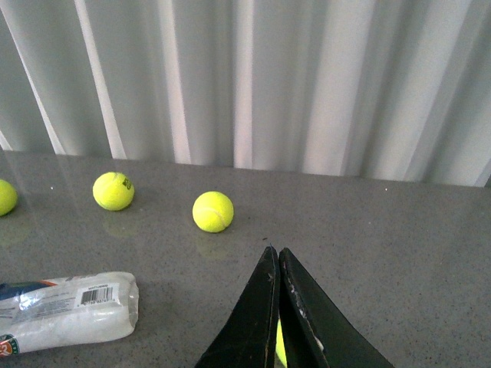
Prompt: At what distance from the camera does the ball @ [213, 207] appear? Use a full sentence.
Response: Looking through the camera, the ball @ [213, 207] is about 483 mm away.

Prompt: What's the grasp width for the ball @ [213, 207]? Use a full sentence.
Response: The ball @ [213, 207] is approximately 66 mm in width.

